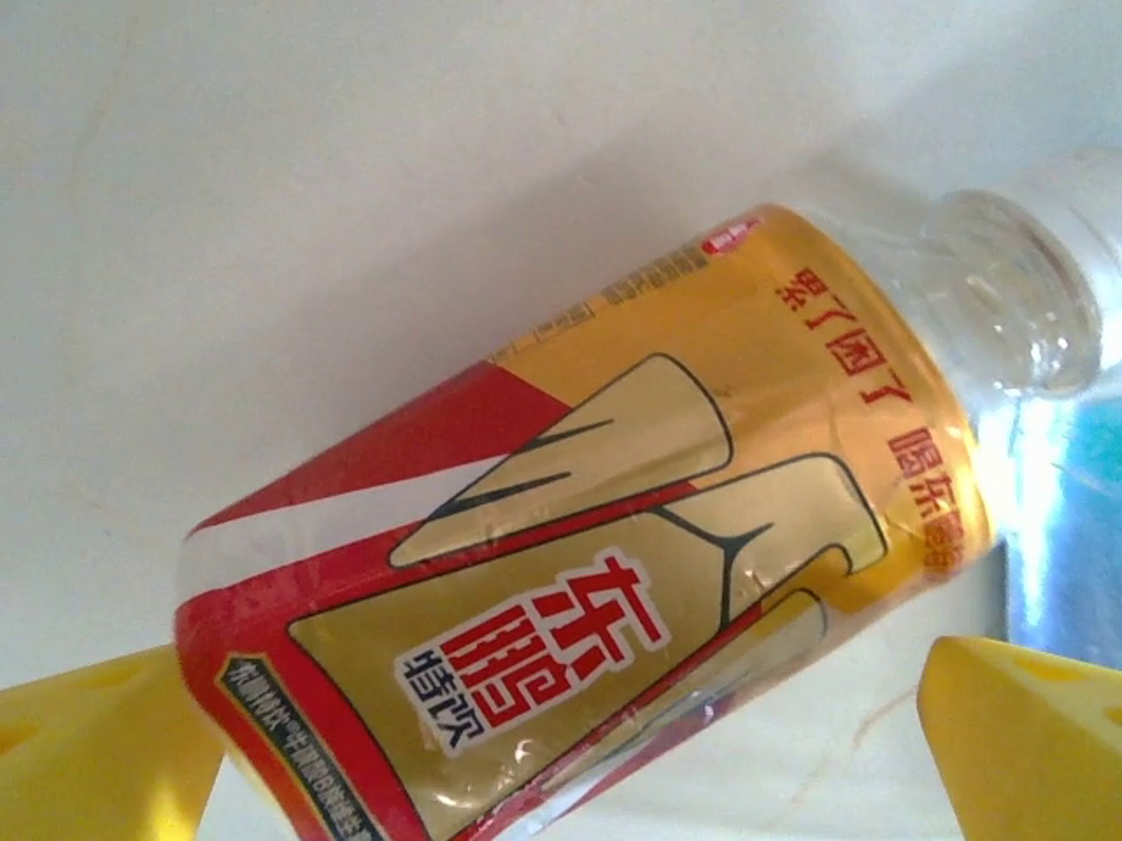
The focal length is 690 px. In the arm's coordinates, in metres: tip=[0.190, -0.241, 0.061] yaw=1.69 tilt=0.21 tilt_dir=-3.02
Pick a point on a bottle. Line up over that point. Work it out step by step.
Bottle: pixel (516, 587)
Where the gripper would land: (573, 676)
Gap right in the image: about -0.007 m
Gap up in the image: about 0.020 m
Image right, in the arm's axes = (cos(yaw), sin(yaw)) = (cos(1.69), sin(1.69)) = (-0.119, 0.993)
Image up, in the arm's axes = (-sin(yaw), cos(yaw)) = (-0.993, -0.119)
Move = gap right * image right + gap up * image up = -0.007 * (-0.119, 0.993) + 0.020 * (-0.993, -0.119) = (-0.019, -0.009) m
Goal = tip + move = (0.190, -0.241) + (-0.019, -0.009) = (0.171, -0.250) m
Distance to move = sqrt((-0.019)^2 + (-0.009)^2) = 0.021 m
Already lined up (within 0.02 m)? 0.021 >= 0.02, so no
